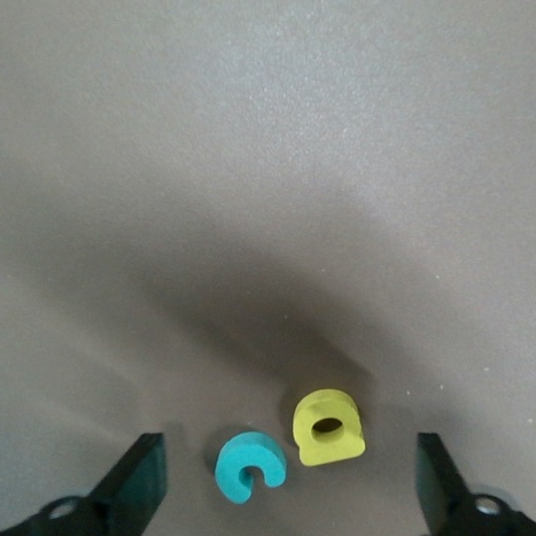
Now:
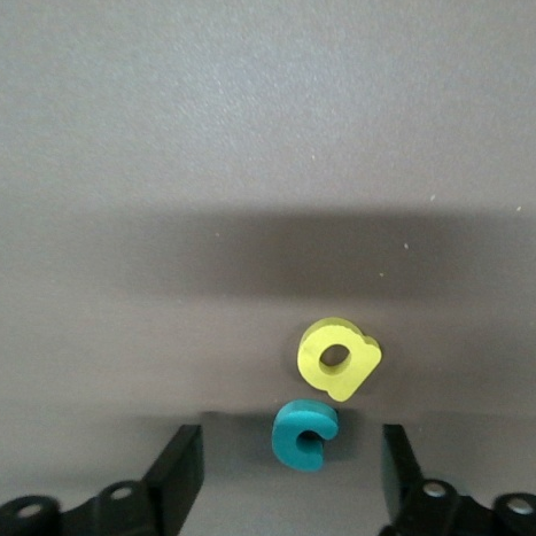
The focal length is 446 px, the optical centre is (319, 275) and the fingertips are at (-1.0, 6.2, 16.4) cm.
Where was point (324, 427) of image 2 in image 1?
[271, 469]
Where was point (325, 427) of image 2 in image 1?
[272, 469]
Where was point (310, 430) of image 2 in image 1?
[256, 466]
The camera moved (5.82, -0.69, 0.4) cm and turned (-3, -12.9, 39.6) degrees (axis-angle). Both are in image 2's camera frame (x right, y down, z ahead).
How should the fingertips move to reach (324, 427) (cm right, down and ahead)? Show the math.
Same point in image 1: (271, 469)
Lens distortion: small
Corrected for the turn = (271, 469) rotated by (3, 12.9, -39.6) degrees = (493, 402)
Disparity in x = 493 − 324 = 169 px
Pixels from centre = 493 − 319 = 174 px
Depth = (focal length × move right − pixels from centre × move ahead) / disparity = (446 × 5.82 − 174 × 0.4) / 169 = (2595.72 − 69.6) / 169 = 2526.12 / 169 = 14.9 cm
Right of the camera = (x − centre x) × depth / focal length = (324 − 319) × 14.9 / 446 = 0.2 cm
Down from the camera = (y − centre y) × depth / focal length = (427 − 275) × 14.9 / 446 = 5.1 cm
From the fingertips = (right, down, depth) − fingertips = (0.2, 5.1, 14.9) − (-1.0, 6.2, 16.4) = (1.2, -1.1, -1.5) cm
Between the fingers? maybe
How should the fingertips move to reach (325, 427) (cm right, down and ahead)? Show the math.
Same point in image 1: (272, 469)
Lens distortion: small
Corrected for the turn = (272, 469) rotated by (3, 12.9, -39.6) degrees = (494, 401)
Disparity in x = 494 − 325 = 169 px
Pixels from centre = 494 − 319 = 175 px
Depth = (focal length × move right − pixels from centre × move ahead) / disparity = (446 × 5.82 − 175 × 0.4) / 169 = (2595.72 − 70) / 169 = 2525.72 / 169 = 14.9 cm
Right of the camera = (x − centre x) × depth / focal length = (325 − 319) × 14.9 / 446 = 0.2 cm
Down from the camera = (y − centre y) × depth / focal length = (427 − 275) × 14.9 / 446 = 5.1 cm
From the fingertips = (right, down, depth) − fingertips = (0.2, 5.1, 14.9) − (-1.0, 6.2, 16.4) = (1.2, -1.1, -1.5) cm
Between the fingers? maybe
